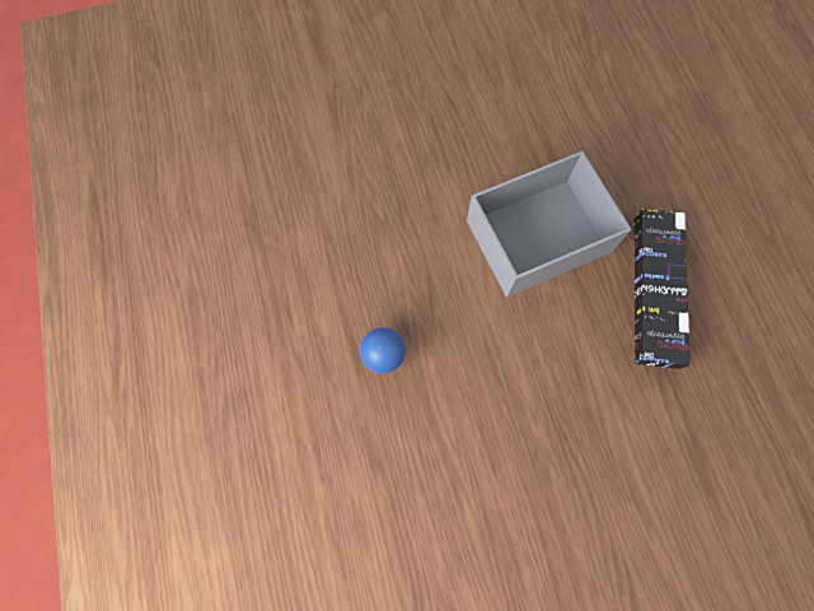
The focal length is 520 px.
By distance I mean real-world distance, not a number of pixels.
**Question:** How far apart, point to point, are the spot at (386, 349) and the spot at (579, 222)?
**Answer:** Roughly 246 mm

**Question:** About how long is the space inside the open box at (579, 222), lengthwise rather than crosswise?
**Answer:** Roughly 114 mm

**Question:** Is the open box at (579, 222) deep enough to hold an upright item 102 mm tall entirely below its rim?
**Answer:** Nope

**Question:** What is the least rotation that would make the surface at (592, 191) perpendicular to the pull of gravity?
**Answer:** Roughly 90°

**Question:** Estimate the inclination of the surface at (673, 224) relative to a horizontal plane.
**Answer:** Roughly 0°

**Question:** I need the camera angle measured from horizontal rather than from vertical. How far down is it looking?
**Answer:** Roughly 73°

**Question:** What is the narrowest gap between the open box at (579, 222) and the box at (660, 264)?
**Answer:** Roughly 23 mm

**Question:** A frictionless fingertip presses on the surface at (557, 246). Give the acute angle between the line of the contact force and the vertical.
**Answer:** Roughly 0°

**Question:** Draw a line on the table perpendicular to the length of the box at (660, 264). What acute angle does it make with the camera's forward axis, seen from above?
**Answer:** Roughly 83°

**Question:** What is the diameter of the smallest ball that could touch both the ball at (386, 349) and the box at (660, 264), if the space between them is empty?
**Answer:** Roughly 218 mm

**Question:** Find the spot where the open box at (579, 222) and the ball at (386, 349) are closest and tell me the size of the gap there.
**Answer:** Roughly 113 mm

